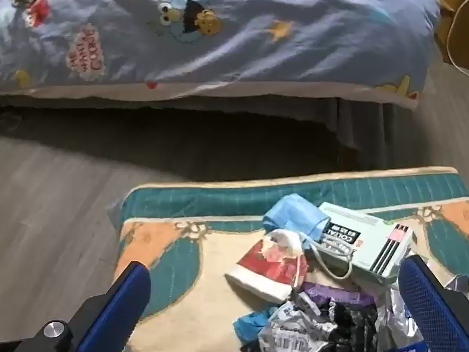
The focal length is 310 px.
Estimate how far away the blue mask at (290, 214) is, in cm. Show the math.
Real size ≈ 6.7 cm
Opposite edges: (269, 210), (327, 221)
Size in pixels = √((327 − 269)² + (221 − 210)²) = 59 px
Distance from the camera = focal length × real size ÷ size in pixels = 310 × 6.7 ÷ 59 = 35.2 cm
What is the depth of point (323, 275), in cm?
32.7
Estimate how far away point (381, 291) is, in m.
0.285
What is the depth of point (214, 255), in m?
0.348
